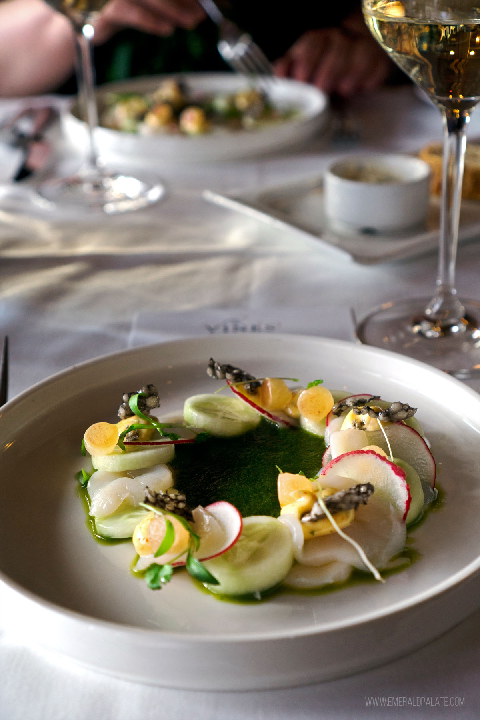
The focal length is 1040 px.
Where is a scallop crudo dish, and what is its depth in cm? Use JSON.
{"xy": [258, 482], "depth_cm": 52.6}
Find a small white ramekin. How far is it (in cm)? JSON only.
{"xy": [377, 195], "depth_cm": 77.3}
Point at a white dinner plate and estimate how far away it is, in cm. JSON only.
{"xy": [217, 137], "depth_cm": 95.1}
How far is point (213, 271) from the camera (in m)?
0.783
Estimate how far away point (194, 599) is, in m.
0.474
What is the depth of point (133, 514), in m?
0.503
